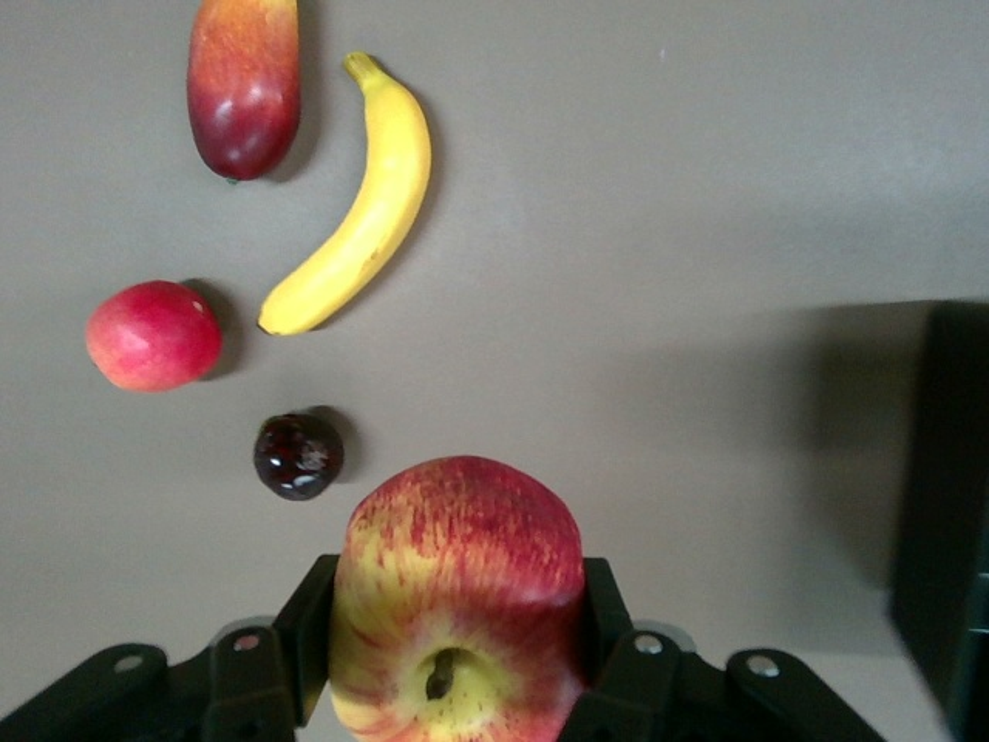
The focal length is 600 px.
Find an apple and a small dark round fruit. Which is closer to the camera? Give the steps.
Apple: at (455, 597), depth ~ 12.5 cm
Small dark round fruit: at (300, 456), depth ~ 40.2 cm
Depths: 12.5 < 40.2
Closer to the camera: apple
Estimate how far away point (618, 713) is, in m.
0.087
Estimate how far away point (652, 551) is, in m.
0.433
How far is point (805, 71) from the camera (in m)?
0.348
